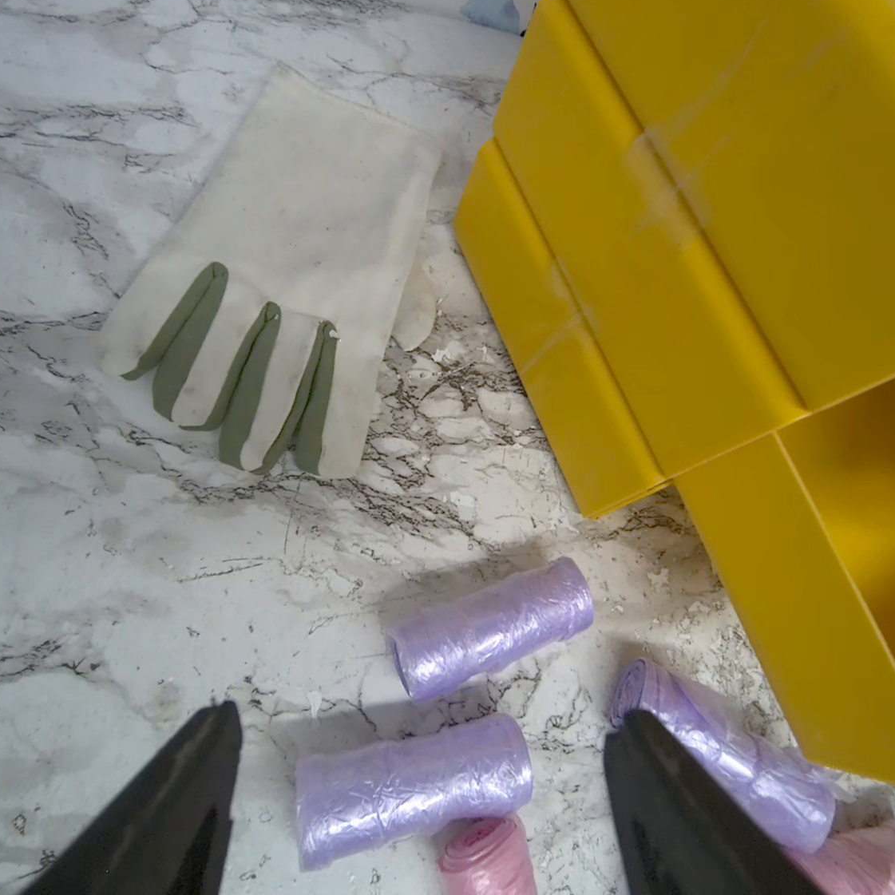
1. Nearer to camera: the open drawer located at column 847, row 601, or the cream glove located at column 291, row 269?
the open drawer
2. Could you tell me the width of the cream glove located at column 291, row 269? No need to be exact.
14cm
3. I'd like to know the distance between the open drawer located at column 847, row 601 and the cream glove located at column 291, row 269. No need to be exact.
30cm
